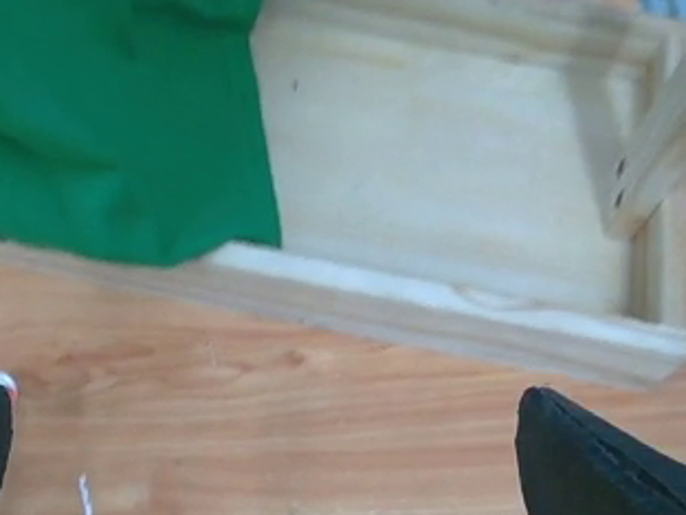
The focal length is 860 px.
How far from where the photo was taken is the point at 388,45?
0.595 m

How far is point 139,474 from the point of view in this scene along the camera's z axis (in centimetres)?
44.3

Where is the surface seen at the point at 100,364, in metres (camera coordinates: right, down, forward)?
(-0.136, 0.060, 0.471)

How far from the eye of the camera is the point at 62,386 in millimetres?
463

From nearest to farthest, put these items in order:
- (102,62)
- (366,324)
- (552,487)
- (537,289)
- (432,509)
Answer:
(552,487) → (102,62) → (432,509) → (366,324) → (537,289)

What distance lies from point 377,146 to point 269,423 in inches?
7.66

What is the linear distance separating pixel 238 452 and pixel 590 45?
0.349 meters

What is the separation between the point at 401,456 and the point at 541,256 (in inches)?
5.99

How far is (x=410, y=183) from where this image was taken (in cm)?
54.0

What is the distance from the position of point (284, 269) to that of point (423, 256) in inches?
4.05

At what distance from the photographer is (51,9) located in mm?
369

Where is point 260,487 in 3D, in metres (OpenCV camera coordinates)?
(-0.044, 0.121, 0.444)

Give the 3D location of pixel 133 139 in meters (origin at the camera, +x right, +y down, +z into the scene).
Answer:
(-0.097, -0.054, 0.393)

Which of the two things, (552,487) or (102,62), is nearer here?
(552,487)

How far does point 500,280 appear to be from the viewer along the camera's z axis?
1.676ft

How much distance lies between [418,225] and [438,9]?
0.152 metres

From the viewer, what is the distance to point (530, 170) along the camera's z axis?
55.1 cm

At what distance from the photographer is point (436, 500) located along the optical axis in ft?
1.468

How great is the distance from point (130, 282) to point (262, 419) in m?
0.110

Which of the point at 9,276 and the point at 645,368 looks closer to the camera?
the point at 645,368

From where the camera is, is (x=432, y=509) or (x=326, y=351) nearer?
(x=432, y=509)

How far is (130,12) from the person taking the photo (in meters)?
0.469

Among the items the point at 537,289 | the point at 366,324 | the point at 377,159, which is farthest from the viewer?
the point at 377,159
